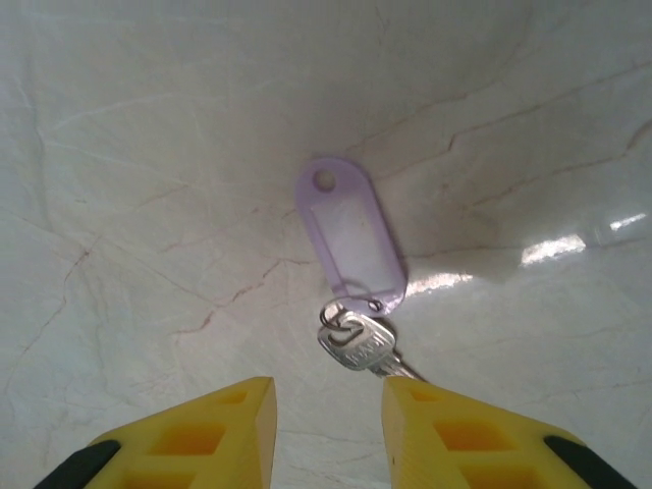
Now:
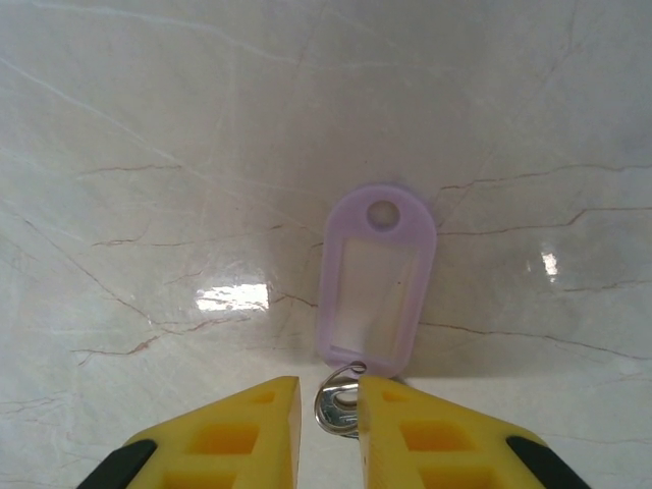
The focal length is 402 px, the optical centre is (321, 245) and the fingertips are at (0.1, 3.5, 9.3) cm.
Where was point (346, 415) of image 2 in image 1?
[349, 352]
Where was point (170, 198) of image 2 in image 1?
[188, 208]
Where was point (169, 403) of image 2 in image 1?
[236, 365]
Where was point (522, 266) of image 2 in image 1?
[430, 193]
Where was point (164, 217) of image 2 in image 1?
[189, 222]
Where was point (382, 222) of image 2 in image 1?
[328, 184]
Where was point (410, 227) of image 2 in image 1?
[345, 182]
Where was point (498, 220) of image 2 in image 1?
[396, 162]
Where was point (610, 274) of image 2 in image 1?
[501, 180]
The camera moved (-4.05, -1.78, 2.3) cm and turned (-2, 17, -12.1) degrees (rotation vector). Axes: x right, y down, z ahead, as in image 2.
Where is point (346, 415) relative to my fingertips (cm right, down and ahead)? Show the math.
Same point in image 1: (349, 352)
Lens distortion: small
Corrected for the turn = (349, 352) rotated by (2, -17, 12.1) degrees = (207, 331)
Shift in x = 207 − 346 = -139 px
Pixels from centre = 207 − 321 = -114 px
Depth = (focal length × move right − pixels from centre × move ahead) ÷ shift = (402 × (-4.05) − (-114) × 2.3) ÷ (-139) = (-1628.1 − (-262.2)) ÷ (-139) = -1365.9 ÷ (-139) = 9.8 cm
Right of the camera = (x − centre x) × depth ÷ focal length = (346 − 321) × 9.8 ÷ 402 = 0.6 cm
Down from the camera = (y − centre y) × depth ÷ focal length = (415 − 245) × 9.8 ÷ 402 = 4.1 cm
Offset = (right, down, depth) − fingertips = (0.6, 4.1, 9.8) − (0.1, 3.5, 9.3) = (0.5, 0.6, 0.5) cm
Between the fingers? yes
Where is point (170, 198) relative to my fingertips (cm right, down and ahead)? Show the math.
Same point in image 1: (188, 208)
Lens distortion: small
Corrected for the turn = (188, 208) rotated by (2, -17, 12.1) degrees = (51, 141)
Shift in x = 51 − 170 = -119 px
Pixels from centre = 51 − 321 = -270 px
Depth = (focal length × move right − pixels from centre × move ahead) ÷ shift = (402 × (-4.05) − (-270) × 2.3) ÷ (-119) = (-1628.1 − (-621)) ÷ (-119) = -1007.1 ÷ (-119) = 8.5 cm
Right of the camera = (x − centre x) × depth ÷ focal length = (170 − 321) × 8.5 ÷ 402 = -3.2 cm
Down from the camera = (y − centre y) × depth ÷ focal length = (198 − 245) × 8.5 ÷ 402 = -1.0 cm
Offset = (right, down, depth) − fingertips = (-3.2, -1.0, 8.5) − (0.1, 3.5, 9.3) = (-3.3, -4.5, -0.8) cm
Between the fingers? no
